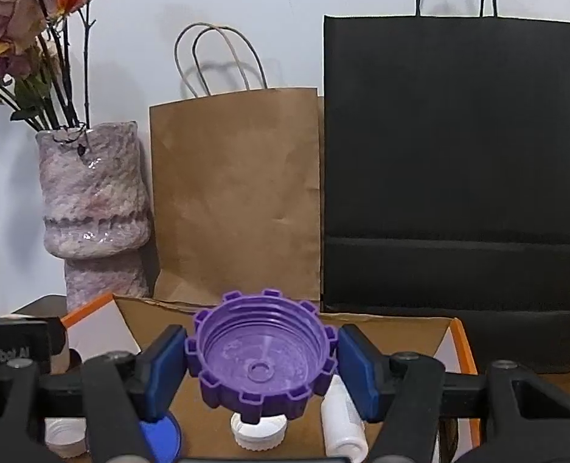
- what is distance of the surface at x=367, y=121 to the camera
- ~38 cm
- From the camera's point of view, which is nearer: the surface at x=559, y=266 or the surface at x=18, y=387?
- the surface at x=18, y=387
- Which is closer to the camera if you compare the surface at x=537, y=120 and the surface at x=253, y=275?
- the surface at x=537, y=120
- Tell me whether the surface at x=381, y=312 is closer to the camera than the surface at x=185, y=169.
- yes
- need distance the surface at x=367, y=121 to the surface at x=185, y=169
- ~22 cm
